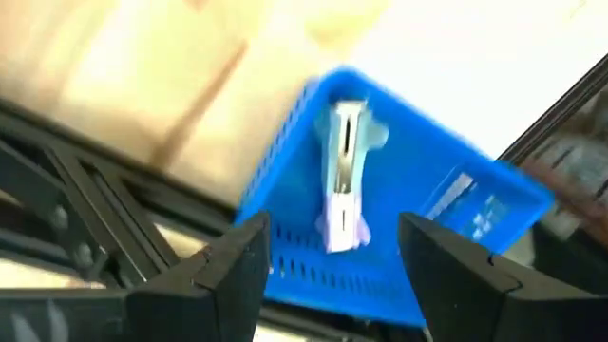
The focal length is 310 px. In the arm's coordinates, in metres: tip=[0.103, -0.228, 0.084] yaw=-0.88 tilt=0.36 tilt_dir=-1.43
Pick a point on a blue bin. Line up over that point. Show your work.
Blue bin: pixel (387, 204)
Where the gripper would land: (279, 136)
Gap right in the image ≈ 0.071 m
Gap up in the image ≈ -0.056 m
Image right, in the arm's axes = (cos(yaw), sin(yaw)) = (cos(-0.88), sin(-0.88)) = (0.637, -0.771)
Image up, in the arm's axes = (-sin(yaw), cos(yaw)) = (0.771, 0.637)
Move = gap right × image right + gap up × image up = 0.071 × (0.637, -0.771) + (-0.056) × (0.771, 0.637) = (0.002, -0.090) m
Goal = tip + move = (0.103, -0.228) + (0.002, -0.090) = (0.105, -0.318) m
Length of the move = √(0.002² + (-0.090)²) = 0.090 m
Lined up already (within 0.02 m)? 0.090 ≥ 0.02, so no
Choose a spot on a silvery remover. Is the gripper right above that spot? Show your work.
Silvery remover: pixel (344, 176)
Where the gripper would land: (279, 136)
Gap right in the image ≈ 0.029 m
Gap up in the image ≈ -0.015 m
Image right, in the arm's axes = (cos(yaw), sin(yaw)) = (cos(-0.88), sin(-0.88)) = (0.637, -0.771)
Image up, in the arm's axes = (-sin(yaw), cos(yaw)) = (0.771, 0.637)
Move = gap right × image right + gap up × image up = 0.029 × (0.637, -0.771) + (-0.015) × (0.771, 0.637) = (0.007, -0.032) m
Goal = tip + move = (0.103, -0.228) + (0.007, -0.032) = (0.110, -0.260) m
Length of the move = √(0.007² + (-0.032)²) = 0.033 m
Lined up (within 0.02 m)? 0.033 ≥ 0.02, so no
